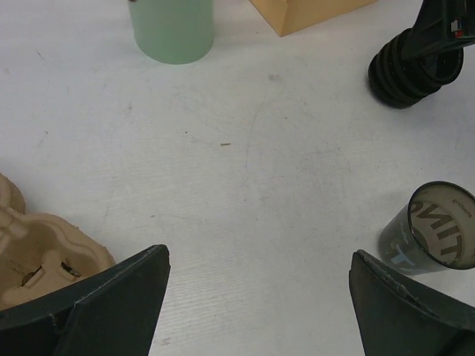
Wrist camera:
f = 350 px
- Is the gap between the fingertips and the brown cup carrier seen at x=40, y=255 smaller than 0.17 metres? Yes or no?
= No
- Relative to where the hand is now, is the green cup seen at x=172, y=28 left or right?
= left
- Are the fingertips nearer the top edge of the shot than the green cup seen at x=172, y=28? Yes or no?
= No
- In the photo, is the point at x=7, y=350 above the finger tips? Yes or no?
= No
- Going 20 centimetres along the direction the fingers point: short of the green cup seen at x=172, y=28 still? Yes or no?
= Yes
